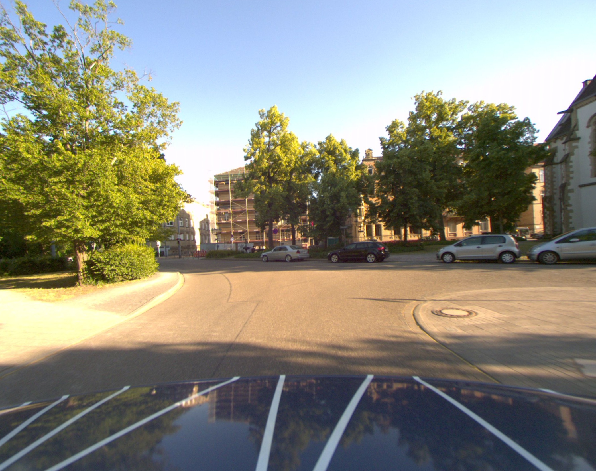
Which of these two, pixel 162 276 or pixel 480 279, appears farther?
pixel 162 276

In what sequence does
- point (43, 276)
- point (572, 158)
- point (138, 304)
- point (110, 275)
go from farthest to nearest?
point (572, 158)
point (43, 276)
point (110, 275)
point (138, 304)

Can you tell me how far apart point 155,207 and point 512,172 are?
20.0 m

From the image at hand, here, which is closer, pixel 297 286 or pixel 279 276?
pixel 297 286

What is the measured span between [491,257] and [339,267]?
24.7 ft

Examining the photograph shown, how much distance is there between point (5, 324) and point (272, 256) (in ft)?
55.8

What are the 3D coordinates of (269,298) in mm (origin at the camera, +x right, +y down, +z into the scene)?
(-904, 1936, 7841)

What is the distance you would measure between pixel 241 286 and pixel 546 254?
13.5m

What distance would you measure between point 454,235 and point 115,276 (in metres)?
55.4

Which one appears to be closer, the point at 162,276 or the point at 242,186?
the point at 162,276

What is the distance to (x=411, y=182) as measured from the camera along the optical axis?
23.4 meters

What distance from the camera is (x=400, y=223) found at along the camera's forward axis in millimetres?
23336

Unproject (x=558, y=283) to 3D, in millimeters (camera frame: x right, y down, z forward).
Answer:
(8203, 1530, 8670)

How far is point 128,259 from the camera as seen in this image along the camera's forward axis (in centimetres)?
1113

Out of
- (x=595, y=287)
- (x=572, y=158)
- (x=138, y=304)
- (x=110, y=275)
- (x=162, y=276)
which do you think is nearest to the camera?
(x=138, y=304)

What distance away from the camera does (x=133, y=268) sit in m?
11.3

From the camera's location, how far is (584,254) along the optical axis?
11459mm

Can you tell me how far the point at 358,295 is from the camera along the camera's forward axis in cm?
804

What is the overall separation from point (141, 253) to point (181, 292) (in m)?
4.70

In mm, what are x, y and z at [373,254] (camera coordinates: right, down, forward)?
(4681, 1233, 16664)

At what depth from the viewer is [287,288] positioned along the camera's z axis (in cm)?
931

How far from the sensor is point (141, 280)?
11793mm

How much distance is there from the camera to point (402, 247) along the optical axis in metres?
24.8
